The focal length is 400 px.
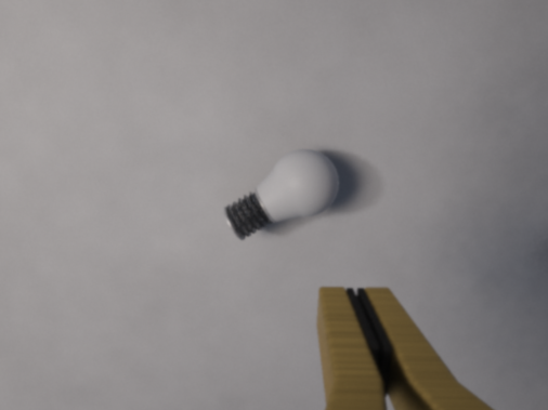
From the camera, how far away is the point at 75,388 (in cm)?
21.0

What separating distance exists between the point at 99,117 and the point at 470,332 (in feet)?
0.682

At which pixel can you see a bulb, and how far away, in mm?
(286, 193), 156 mm

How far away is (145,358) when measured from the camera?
0.206 metres

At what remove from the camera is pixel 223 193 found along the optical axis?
0.181m

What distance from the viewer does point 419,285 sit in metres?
0.202

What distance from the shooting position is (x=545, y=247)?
0.199 meters

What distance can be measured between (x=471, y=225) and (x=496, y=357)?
77 mm

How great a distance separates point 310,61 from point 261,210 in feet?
0.216

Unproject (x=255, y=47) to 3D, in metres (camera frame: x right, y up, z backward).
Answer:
(-0.008, 0.066, -0.162)

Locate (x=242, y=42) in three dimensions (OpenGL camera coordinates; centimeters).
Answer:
(-1.3, 6.7, -16.1)

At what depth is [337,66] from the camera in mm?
167

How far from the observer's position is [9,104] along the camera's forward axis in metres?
0.163

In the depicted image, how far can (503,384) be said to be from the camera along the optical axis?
22.4 centimetres
